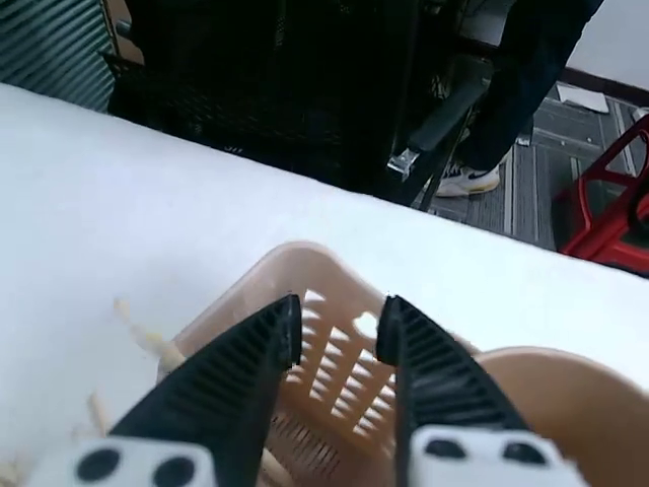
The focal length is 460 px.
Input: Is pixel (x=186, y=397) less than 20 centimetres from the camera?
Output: yes
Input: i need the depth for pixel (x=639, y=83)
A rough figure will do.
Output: 1.81 metres
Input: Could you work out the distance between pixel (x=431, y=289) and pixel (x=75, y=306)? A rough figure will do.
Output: 0.27 metres
